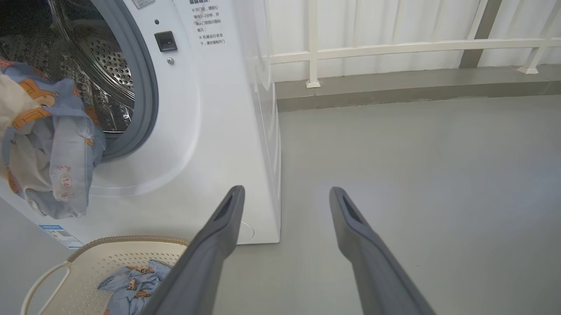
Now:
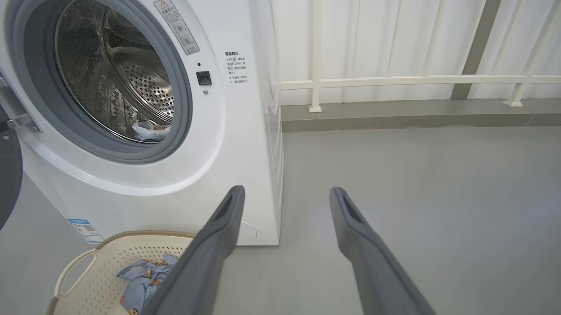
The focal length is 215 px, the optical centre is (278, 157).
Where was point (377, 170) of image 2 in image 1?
[384, 149]
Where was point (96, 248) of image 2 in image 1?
[68, 260]
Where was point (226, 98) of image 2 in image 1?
[199, 68]
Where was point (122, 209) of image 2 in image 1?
[95, 212]
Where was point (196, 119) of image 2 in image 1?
[164, 98]
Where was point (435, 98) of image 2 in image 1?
[442, 67]
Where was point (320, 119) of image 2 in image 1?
[319, 95]
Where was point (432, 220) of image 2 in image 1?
[450, 203]
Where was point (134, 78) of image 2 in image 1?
[101, 57]
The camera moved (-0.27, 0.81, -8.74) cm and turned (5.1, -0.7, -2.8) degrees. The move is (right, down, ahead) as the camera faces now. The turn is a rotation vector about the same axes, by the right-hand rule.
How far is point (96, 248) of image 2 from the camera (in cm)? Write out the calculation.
Match in image 1: (68, 260)
Lens distortion: too large to triangulate
Estimated depth ≈ 47.6 cm
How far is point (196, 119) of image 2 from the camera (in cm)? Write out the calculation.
Match in image 1: (164, 98)
Lens distortion: small
Without the rotation = (164, 98) rotated by (-5.1, 0.7, 2.8) degrees = (172, 113)
Parallax in x = 172 - 196 = -24 px
Pixels from centre = 172 - 278 = -106 px
Depth = (focal length · move right - pixels from centre · move ahead) / parallax = (215 · (-0.27) - (-106) · (-8.74)) / (-24) = (-58.05 - 926.44) / (-24) = -984.49 / (-24) = 41.0 cm
